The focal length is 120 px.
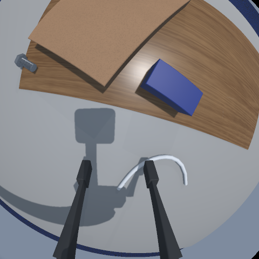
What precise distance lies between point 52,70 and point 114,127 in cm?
11.6

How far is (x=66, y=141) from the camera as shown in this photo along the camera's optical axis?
0.468 feet

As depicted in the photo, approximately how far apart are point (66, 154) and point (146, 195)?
0.496 feet

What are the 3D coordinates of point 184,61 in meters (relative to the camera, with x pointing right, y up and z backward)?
(0.075, 0.090, -0.123)

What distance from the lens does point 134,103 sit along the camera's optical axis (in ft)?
0.44

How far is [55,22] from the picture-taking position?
0.239 feet

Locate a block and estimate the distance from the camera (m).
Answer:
(172, 88), 0.101 m

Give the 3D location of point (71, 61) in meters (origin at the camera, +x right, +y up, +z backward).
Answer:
(-0.057, 0.069, -0.092)

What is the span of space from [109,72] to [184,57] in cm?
10.6

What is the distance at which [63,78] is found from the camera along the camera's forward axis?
11.8cm

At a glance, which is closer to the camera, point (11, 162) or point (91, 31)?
point (91, 31)

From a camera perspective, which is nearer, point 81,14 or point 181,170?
point 81,14

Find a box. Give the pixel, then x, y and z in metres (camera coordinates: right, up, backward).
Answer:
(102,32), at (-0.024, 0.099, -0.085)

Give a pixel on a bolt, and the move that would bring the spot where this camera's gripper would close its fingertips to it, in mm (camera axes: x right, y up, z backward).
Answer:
(25, 62), offset (-125, 139, 51)

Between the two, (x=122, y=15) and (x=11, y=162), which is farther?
(x=11, y=162)

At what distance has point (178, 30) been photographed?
10.9 cm

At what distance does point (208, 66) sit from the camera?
126mm

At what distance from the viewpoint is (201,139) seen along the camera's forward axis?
15.7 cm

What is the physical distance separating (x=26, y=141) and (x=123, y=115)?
6.70 inches

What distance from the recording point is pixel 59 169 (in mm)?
155
